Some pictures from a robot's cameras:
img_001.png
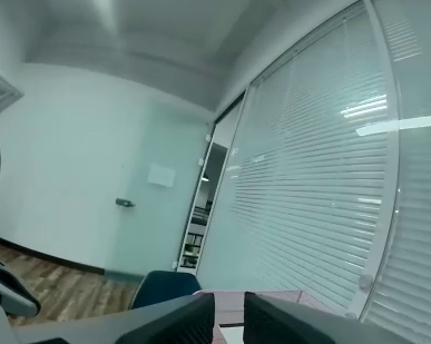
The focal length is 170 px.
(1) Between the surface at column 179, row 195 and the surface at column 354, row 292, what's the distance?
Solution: ~80.3 inches
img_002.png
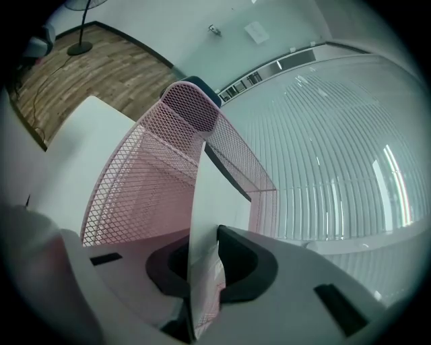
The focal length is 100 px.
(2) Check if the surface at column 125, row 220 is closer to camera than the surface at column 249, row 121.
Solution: yes
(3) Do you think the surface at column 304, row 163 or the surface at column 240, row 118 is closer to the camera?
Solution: the surface at column 304, row 163
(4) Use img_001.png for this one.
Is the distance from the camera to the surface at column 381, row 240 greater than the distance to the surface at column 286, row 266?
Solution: no
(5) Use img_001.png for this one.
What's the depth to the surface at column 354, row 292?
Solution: ~9.8 inches
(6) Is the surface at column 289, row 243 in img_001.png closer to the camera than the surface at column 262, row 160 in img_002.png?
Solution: no
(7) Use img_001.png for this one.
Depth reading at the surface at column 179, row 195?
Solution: ~83.8 inches
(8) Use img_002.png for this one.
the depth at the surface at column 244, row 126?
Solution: ~22.4 inches
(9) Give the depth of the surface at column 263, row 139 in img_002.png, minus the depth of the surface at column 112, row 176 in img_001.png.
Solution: -57.9 inches
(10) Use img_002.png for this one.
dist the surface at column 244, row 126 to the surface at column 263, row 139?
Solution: ~7.5 inches
